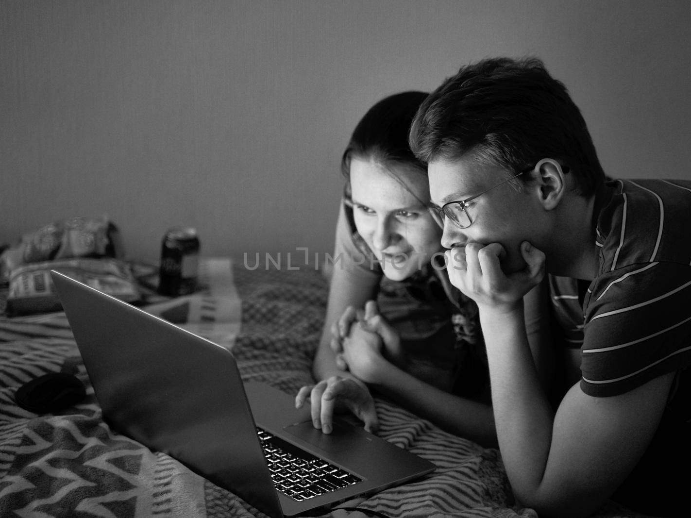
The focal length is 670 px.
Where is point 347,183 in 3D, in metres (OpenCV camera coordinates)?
(0.00, -0.14, 1.22)

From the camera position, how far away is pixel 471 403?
1075mm

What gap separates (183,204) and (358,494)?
146 centimetres

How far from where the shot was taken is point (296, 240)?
2.17 metres

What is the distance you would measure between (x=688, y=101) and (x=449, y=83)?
123cm

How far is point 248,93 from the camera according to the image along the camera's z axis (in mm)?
2041

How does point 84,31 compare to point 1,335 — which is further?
point 84,31

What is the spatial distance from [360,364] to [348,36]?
1.21m

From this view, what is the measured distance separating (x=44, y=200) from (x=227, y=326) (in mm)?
882

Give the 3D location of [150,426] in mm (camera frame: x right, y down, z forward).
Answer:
(-251, 215, 872)

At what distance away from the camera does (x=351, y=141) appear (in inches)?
45.4

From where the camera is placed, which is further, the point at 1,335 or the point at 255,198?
the point at 255,198

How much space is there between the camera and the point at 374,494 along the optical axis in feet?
2.68

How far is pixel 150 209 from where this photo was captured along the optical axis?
2076mm

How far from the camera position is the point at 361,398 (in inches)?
40.4

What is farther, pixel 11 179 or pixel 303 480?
pixel 11 179

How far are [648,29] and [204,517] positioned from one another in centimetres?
172

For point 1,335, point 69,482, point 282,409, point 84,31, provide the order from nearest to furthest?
point 69,482 → point 282,409 → point 1,335 → point 84,31

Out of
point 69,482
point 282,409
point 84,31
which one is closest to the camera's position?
point 69,482

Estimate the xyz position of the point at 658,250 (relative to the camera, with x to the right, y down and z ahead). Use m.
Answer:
(0.35, -0.01, 0.75)

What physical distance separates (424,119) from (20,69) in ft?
4.69

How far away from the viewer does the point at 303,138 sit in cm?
210

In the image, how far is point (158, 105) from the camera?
200 centimetres
